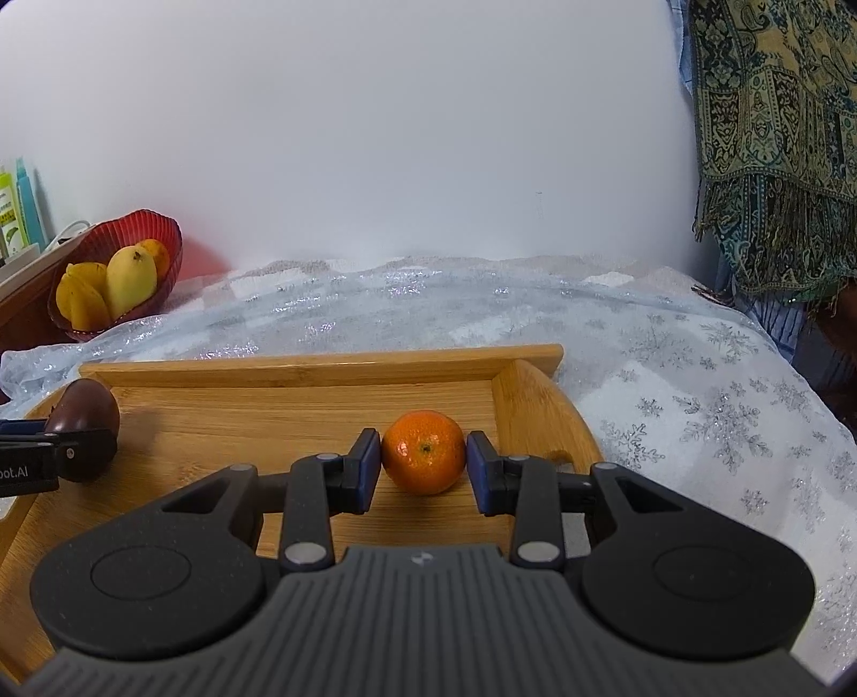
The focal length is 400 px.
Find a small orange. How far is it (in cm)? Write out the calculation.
Position in the image: (423, 446)
Edges: (423, 410), (423, 494)
Size in the image = 494 − 410 = 84 px
Actual size ≈ 3.1 cm
Distance from the camera = focal length × actual size / size in the image = 400 × 3.1 / 84 = 14.8 cm
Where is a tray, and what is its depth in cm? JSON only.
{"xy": [192, 417], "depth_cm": 22.1}
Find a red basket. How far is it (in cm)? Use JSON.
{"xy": [138, 226], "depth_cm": 45.7}
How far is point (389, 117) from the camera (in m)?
0.437
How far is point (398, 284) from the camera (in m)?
0.392
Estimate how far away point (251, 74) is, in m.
0.400
